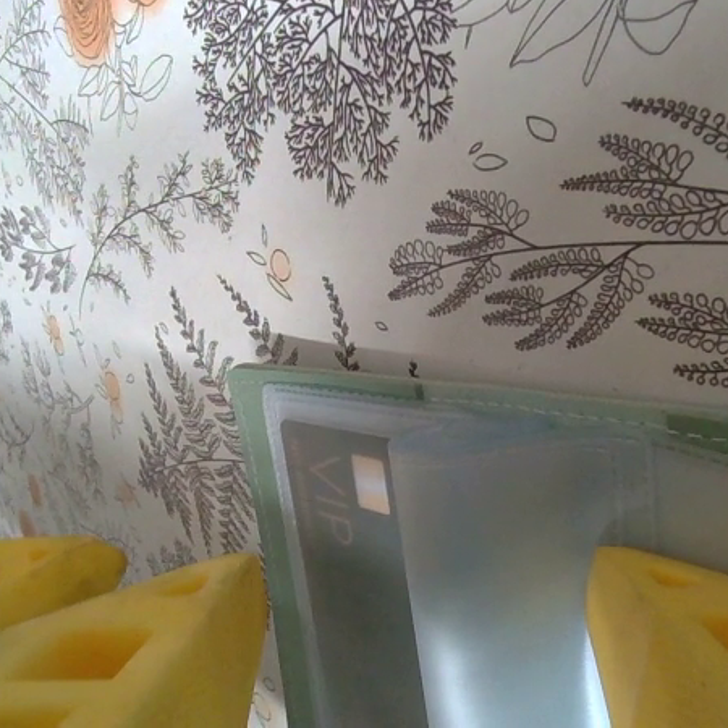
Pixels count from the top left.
- end effector lateral offset to the VIP card at x=327, y=567 (mm; use signs: + is right): -21
- the VIP card at x=327, y=567 depth (from camera) (mm): 139
